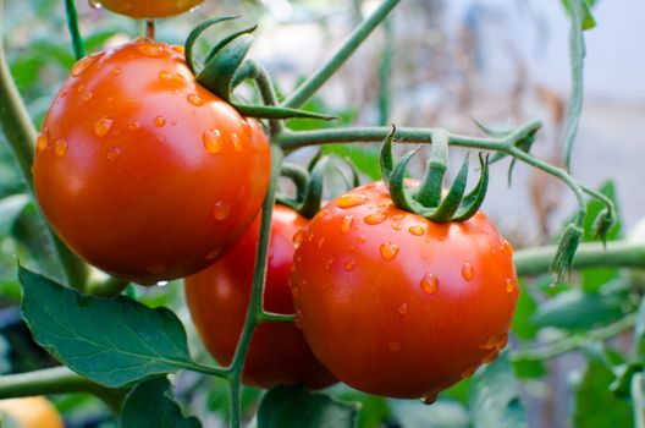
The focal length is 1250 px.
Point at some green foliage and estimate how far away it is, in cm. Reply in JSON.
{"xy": [103, 333], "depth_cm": 37.7}
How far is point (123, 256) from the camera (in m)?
0.361
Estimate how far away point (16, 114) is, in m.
0.424
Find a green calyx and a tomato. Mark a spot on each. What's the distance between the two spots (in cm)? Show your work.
Green calyx: pixel (235, 71), depth ≈ 36.9 cm
Tomato: pixel (148, 164), depth ≈ 35.1 cm
Offset in the image plane ≈ 3.6 cm
Depth offset = 36.9 − 35.1 = 1.8 cm
Straight-line distance = √(offset in the image plane² + depth offset²) = √(3.6² + 1.8²) = 4.0 cm
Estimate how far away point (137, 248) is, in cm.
35.8
